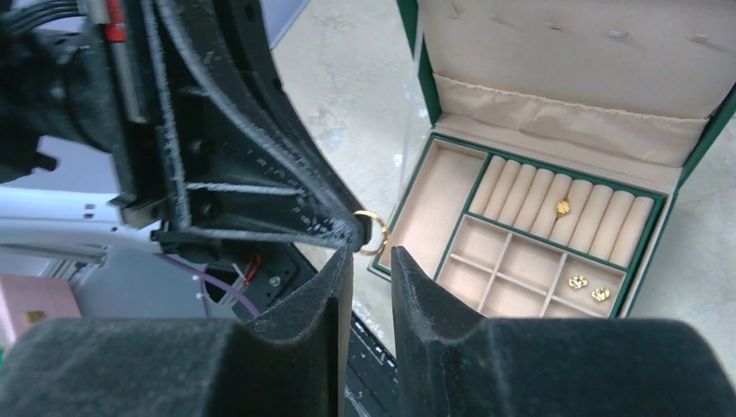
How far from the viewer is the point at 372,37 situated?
1.814 ft

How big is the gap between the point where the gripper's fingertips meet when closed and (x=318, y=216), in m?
0.030

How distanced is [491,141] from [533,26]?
125 mm

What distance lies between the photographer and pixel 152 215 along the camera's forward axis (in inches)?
6.43

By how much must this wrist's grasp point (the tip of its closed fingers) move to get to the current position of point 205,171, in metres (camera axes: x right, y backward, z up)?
(-0.074, -0.017, 0.034)

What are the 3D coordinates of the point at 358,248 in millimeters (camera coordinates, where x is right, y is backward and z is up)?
(-7, -164, -14)

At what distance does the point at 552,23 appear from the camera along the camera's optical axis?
0.841ft

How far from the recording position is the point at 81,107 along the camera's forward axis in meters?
0.165

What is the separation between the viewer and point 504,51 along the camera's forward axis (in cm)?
29.6

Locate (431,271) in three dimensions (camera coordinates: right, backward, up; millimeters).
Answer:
(58, -388, -58)

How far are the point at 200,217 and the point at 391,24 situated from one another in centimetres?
47.6

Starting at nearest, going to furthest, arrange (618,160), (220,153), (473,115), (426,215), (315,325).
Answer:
(315,325), (220,153), (618,160), (473,115), (426,215)

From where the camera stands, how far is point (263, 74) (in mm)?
166

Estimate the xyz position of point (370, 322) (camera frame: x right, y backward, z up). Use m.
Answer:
(-0.006, -0.448, -0.128)

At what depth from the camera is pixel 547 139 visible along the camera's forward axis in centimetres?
35.2

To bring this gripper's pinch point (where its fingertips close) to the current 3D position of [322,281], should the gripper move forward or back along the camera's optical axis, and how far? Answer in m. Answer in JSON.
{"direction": "back", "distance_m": 0.044}

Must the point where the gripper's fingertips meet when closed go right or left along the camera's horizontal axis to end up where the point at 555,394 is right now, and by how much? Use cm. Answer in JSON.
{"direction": "right", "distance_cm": 1.6}

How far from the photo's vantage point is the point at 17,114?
185 millimetres

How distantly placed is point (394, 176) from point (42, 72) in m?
0.358

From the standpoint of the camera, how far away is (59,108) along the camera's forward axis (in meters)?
0.170

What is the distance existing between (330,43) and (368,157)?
218mm

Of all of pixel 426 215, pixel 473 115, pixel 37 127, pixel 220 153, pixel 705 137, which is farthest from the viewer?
pixel 426 215

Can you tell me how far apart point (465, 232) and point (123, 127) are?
0.994 feet

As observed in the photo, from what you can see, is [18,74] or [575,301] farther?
[575,301]

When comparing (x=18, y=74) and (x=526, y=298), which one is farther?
(x=526, y=298)

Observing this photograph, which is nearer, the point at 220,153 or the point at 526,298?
the point at 220,153

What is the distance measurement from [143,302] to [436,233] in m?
0.516
